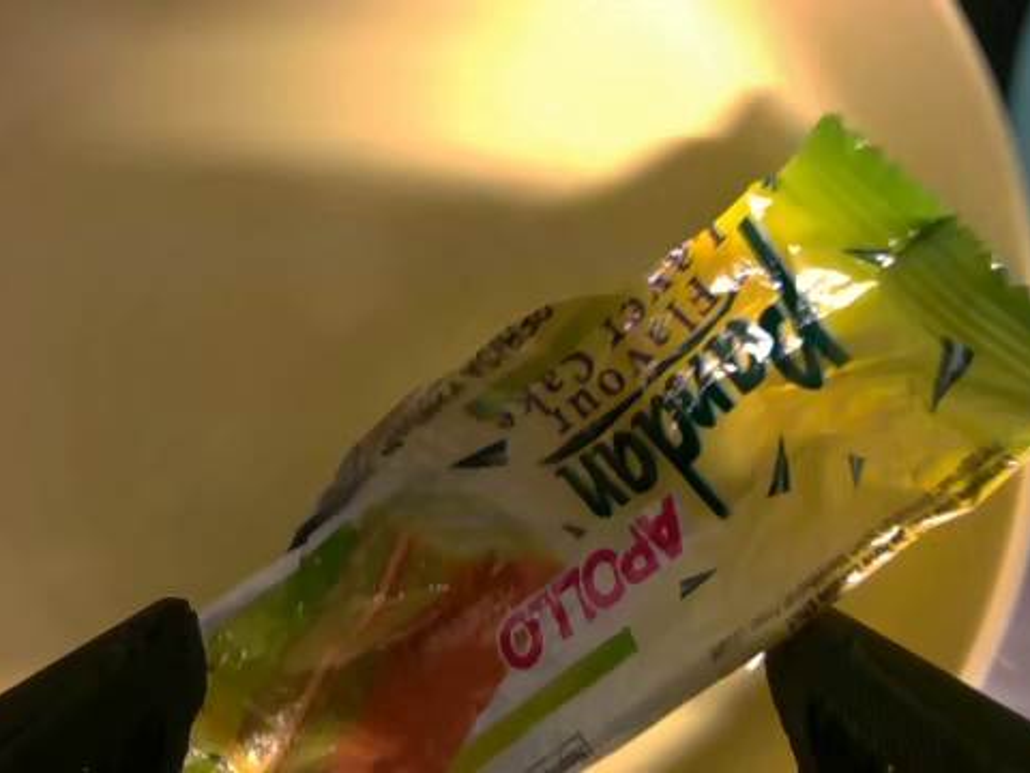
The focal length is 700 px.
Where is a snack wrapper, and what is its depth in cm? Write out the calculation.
Pixel: (612, 505)
Edge pixels: (493, 340), (722, 672)
Span in the image = sqrt((722 - 493)^2 + (672 - 340)^2) = 403 px
True span: about 5.1 cm
Depth = focal length * true span / span in the image = 700 * 5.1 / 403 = 8.9 cm
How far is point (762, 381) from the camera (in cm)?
8.5
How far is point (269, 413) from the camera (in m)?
0.105
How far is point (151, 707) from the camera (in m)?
0.085
